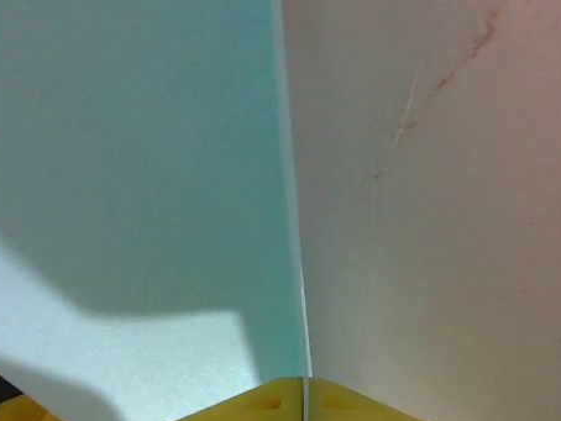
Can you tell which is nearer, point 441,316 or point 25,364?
point 441,316

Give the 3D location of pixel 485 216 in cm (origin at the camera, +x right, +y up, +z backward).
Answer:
(3.2, -0.1, -7.6)

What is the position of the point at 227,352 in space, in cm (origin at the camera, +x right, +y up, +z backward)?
(-1.3, -3.6, -12.3)

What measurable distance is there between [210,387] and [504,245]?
8.7 cm

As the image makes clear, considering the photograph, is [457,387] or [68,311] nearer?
[457,387]

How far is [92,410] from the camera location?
137 mm

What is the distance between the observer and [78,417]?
5.49 inches

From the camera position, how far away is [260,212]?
0.11 m

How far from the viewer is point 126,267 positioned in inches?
4.68

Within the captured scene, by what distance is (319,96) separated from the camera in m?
0.10

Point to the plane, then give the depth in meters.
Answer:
(126, 153), 0.110 meters

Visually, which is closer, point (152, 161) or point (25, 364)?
point (152, 161)

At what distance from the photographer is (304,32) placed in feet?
0.31

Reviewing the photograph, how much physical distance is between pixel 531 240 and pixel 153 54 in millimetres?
80

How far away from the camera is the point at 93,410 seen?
137 mm

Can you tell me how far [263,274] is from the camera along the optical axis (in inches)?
4.51

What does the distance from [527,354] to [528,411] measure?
11mm

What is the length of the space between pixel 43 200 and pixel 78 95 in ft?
0.09
